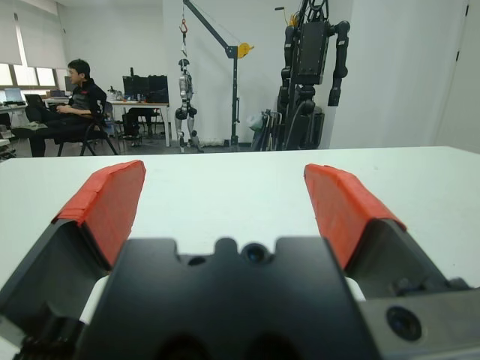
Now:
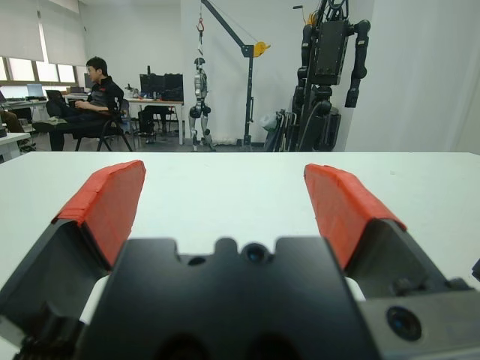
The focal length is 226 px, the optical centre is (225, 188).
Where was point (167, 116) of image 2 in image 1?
[152, 118]
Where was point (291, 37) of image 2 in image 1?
[274, 38]
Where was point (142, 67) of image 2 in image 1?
[125, 69]
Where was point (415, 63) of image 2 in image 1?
[394, 62]
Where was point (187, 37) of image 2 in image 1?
[170, 37]
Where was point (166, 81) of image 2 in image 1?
[150, 83]
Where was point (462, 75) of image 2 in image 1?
[438, 72]
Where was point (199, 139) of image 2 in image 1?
[186, 141]
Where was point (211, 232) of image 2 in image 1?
[210, 232]
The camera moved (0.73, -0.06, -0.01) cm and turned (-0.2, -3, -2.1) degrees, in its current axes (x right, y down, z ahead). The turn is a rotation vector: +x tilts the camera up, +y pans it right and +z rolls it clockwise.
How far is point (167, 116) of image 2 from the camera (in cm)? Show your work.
Same point in image 1: (152, 118)
Lens distortion: small
With the camera's turn undone = (152, 118) rotated by (0.2, 3, 2.1) degrees = (167, 116)
Disparity in x = 167 - 167 = 0 px, too small to triangulate
Depth ≈ 373.1 cm
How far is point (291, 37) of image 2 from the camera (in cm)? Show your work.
Same point in image 1: (274, 38)
Lens distortion: small
With the camera's turn undone = (274, 38) rotated by (0.2, 3, 2.1) degrees = (292, 37)
Disparity in x = 292 - 291 = 1 px, too small to triangulate
Depth ≈ 285.9 cm
